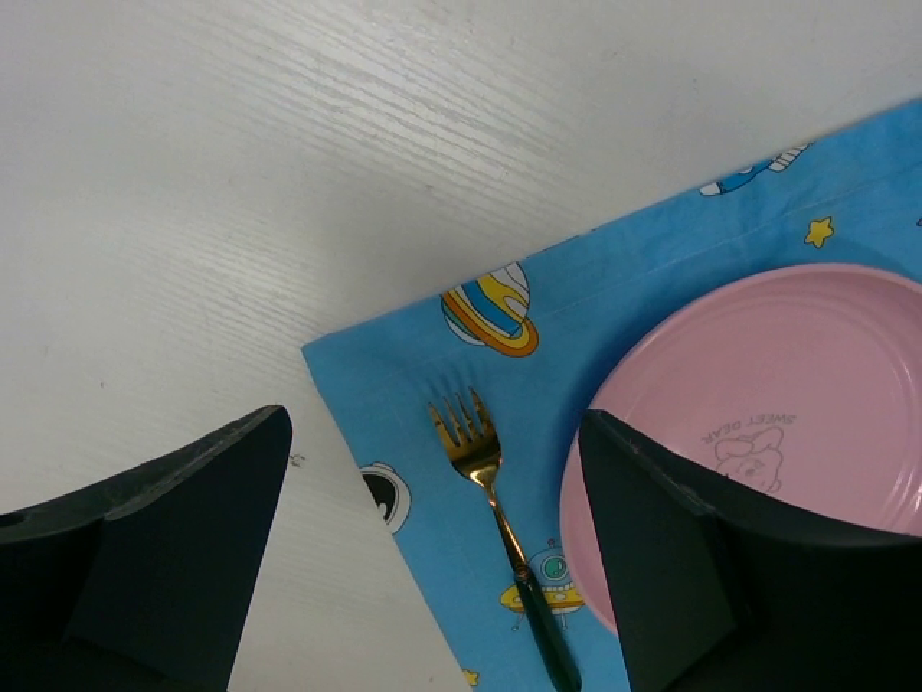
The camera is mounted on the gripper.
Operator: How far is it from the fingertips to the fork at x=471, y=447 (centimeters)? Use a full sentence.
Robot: The distance separating the fork at x=471, y=447 from the fingertips is 10.5 cm.
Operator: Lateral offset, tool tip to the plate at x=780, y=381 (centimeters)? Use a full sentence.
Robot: With respect to the gripper tips, the lateral displacement of the plate at x=780, y=381 is 15.0 cm right.
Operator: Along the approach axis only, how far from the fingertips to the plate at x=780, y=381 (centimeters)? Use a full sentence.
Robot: Depth-wise, along the approach, the plate at x=780, y=381 lies in front of the fingers by 6.9 cm.
